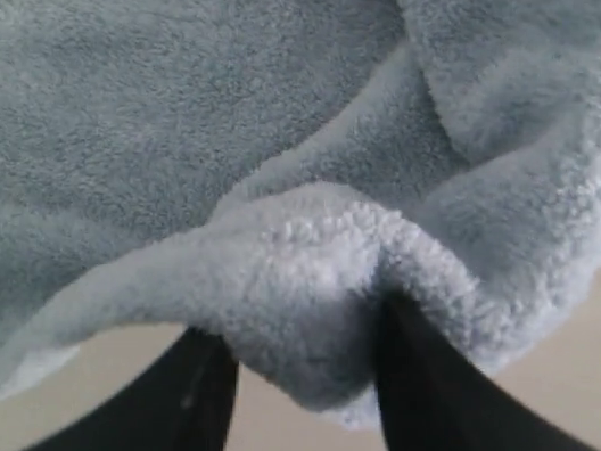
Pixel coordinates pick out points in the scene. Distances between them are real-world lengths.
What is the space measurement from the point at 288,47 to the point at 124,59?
0.063 m

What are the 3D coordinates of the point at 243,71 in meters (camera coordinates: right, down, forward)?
(-0.022, -0.060, 0.214)

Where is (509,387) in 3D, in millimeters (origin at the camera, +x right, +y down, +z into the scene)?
(77, 60, 212)

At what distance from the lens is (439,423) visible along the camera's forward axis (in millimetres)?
81

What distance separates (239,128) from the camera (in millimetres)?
213

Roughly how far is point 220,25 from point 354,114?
64 millimetres

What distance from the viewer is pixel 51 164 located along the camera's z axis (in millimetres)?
217

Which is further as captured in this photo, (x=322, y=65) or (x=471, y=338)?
(x=322, y=65)

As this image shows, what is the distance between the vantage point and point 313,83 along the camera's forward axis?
21.2cm

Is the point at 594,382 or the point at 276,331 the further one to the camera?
the point at 594,382

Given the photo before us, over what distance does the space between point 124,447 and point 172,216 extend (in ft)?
0.490

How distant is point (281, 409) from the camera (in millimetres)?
220

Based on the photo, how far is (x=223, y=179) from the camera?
0.212 metres

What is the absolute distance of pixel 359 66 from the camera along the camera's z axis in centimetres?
20.9

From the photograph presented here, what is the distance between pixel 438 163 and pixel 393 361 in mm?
97

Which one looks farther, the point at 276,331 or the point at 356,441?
the point at 356,441

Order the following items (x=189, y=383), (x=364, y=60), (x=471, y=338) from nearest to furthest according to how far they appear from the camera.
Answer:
1. (x=189, y=383)
2. (x=471, y=338)
3. (x=364, y=60)

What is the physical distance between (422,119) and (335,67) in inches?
1.65

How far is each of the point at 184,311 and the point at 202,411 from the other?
1.9 centimetres

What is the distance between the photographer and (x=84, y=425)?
74 millimetres

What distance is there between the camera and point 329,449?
0.724ft

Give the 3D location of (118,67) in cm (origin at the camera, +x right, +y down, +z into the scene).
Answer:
(-7.0, -6.1, 21.5)

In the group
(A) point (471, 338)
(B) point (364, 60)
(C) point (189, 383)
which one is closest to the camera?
(C) point (189, 383)
